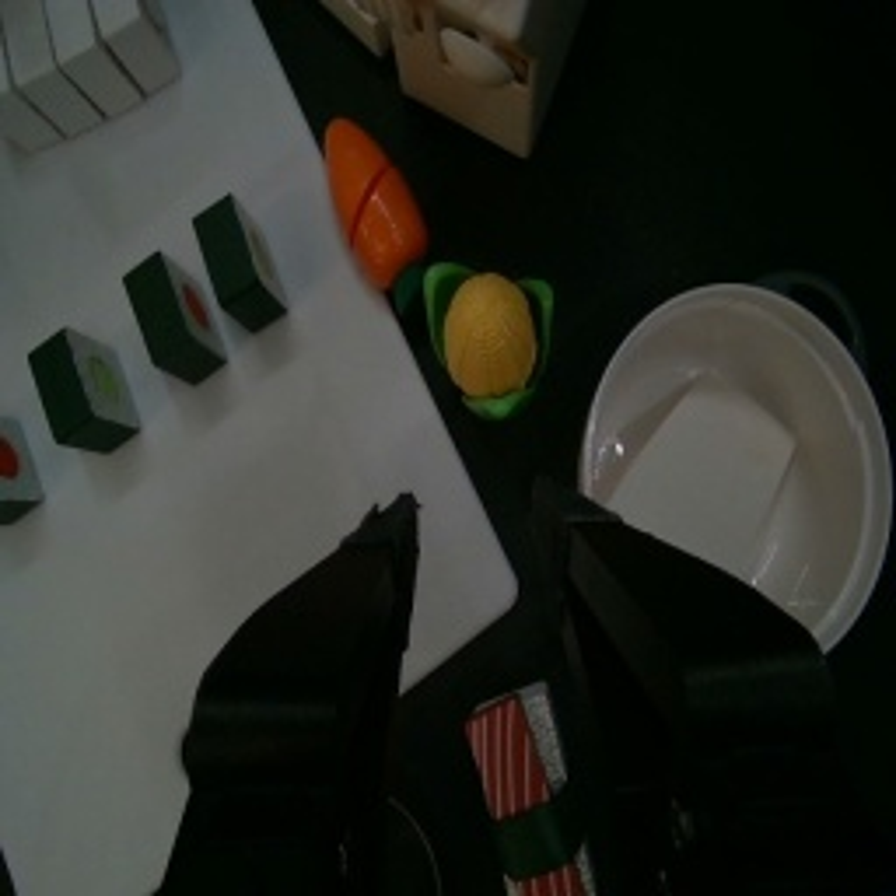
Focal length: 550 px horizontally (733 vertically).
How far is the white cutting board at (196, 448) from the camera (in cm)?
31.8
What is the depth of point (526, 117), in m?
0.279
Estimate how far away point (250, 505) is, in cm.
30.2
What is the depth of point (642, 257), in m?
0.304
